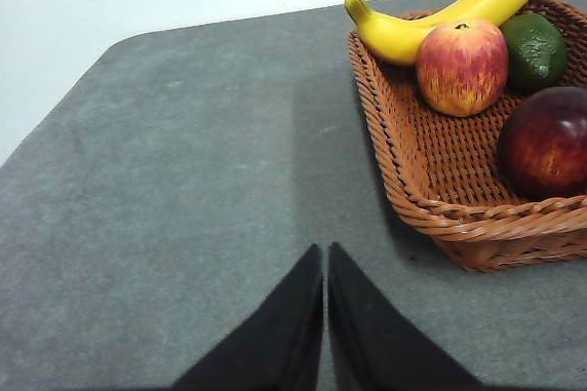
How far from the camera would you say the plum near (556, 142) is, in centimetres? 25.7cm.
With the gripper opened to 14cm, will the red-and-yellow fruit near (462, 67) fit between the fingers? Yes
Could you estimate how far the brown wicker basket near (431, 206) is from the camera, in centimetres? I'd estimate 21.6cm.
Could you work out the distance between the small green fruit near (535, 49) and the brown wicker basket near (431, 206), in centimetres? Approximately 21.2cm.
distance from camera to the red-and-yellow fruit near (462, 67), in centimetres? About 34.2cm from the camera.
